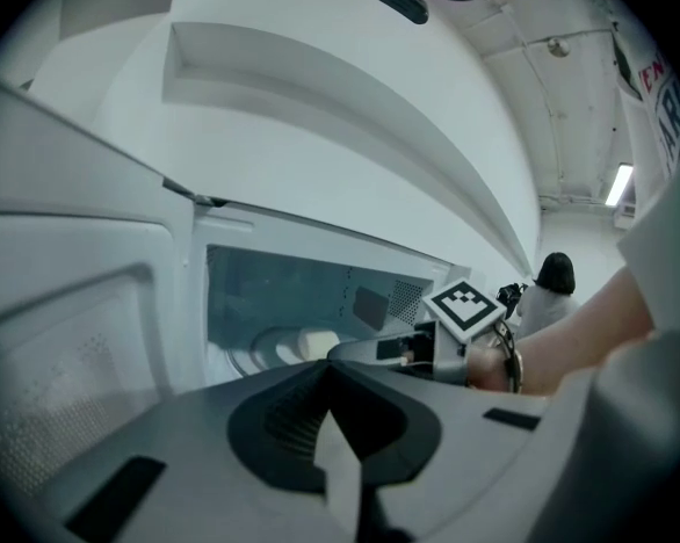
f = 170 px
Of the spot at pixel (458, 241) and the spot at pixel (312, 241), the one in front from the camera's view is the spot at pixel (312, 241).
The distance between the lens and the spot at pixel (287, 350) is two hundred eighty-four millimetres.
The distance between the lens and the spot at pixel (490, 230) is one thousand one hundred forty-five millimetres.
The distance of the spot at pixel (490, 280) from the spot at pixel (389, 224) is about one thousand four hundred five millimetres.
